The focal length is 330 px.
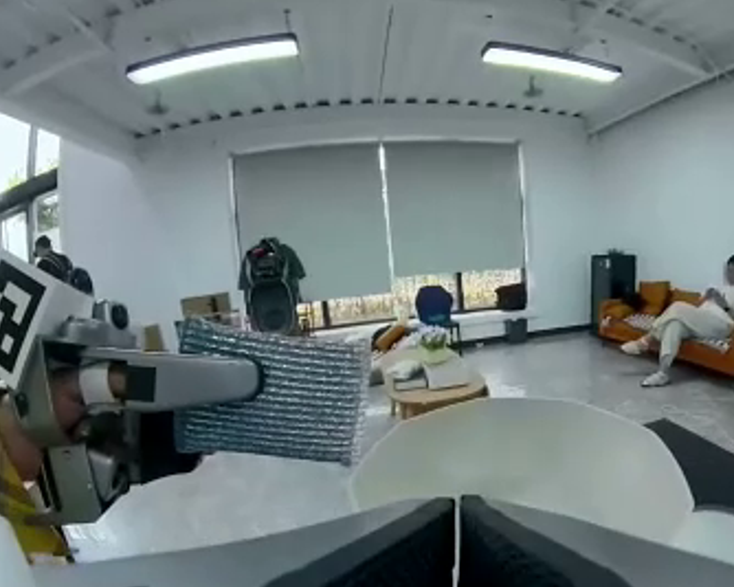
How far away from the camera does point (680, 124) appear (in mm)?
2215

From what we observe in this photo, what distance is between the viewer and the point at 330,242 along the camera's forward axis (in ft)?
13.046

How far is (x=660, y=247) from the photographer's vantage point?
8.726 feet

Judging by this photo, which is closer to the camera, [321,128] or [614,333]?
[614,333]

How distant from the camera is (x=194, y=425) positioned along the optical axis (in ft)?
0.682

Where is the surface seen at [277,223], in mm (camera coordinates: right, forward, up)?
(-1037, 3955, 810)

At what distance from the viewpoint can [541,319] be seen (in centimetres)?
384.1

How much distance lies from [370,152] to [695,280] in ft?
12.469

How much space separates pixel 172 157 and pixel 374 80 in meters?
2.427

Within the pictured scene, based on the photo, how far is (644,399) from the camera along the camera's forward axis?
1702mm

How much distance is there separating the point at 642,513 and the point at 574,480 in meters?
0.109

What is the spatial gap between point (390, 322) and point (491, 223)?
1.754 metres

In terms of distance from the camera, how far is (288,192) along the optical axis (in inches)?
154.18

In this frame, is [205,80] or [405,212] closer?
[205,80]

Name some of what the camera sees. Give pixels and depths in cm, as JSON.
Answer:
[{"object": "scrubber", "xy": [275, 394], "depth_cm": 21.3}]

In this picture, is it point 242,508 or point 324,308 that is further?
point 324,308

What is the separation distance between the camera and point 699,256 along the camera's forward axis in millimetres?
2160

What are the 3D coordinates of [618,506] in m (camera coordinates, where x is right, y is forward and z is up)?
(0.244, 0.229, -0.217)
